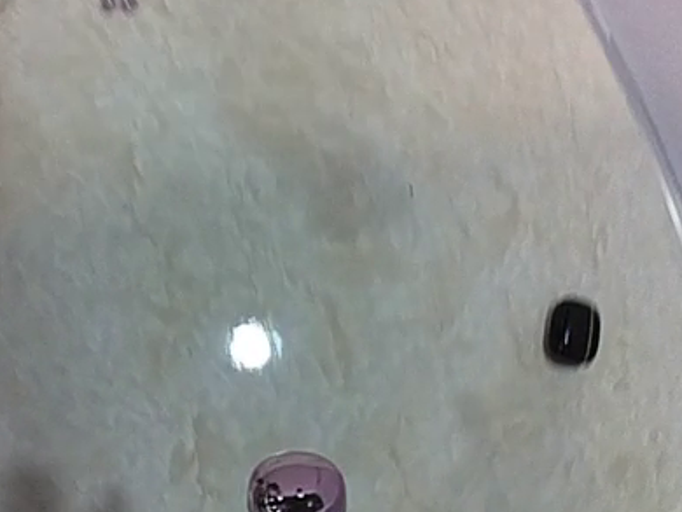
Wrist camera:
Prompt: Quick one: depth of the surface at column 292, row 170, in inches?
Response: 17.1 inches.

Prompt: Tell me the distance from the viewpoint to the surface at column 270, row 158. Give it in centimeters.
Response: 43.1 centimeters.

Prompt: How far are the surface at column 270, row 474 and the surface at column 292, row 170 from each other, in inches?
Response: 13.6 inches.

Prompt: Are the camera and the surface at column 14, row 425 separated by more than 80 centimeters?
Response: No.

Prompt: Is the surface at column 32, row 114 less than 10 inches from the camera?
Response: No.

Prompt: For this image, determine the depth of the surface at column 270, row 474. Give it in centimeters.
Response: 10.4 centimeters.

